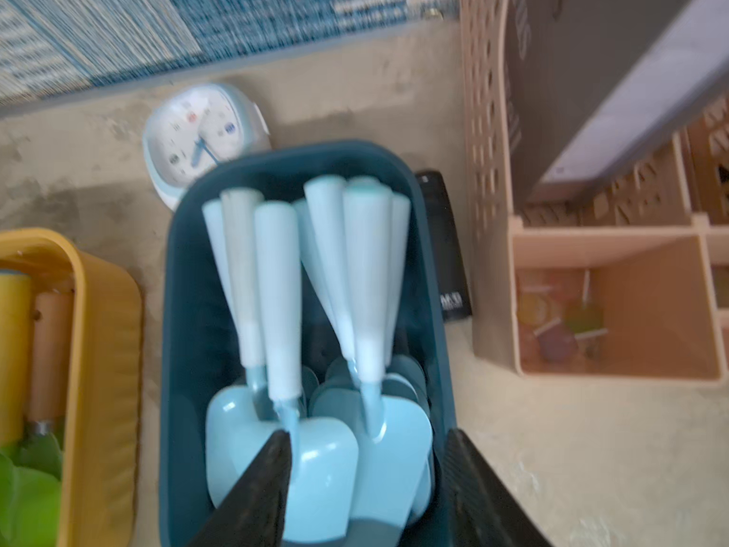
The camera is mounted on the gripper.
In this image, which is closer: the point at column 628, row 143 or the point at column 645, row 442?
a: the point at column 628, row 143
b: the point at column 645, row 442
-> a: the point at column 628, row 143
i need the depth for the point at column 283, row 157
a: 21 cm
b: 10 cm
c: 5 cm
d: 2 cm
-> a: 21 cm
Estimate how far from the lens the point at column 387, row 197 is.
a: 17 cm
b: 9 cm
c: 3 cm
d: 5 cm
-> a: 17 cm
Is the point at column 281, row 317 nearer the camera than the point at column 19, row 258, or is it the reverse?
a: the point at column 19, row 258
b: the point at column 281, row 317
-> b: the point at column 281, row 317
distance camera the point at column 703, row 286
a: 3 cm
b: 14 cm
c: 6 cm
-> b: 14 cm
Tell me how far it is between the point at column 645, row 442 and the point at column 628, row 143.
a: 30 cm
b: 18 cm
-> b: 18 cm
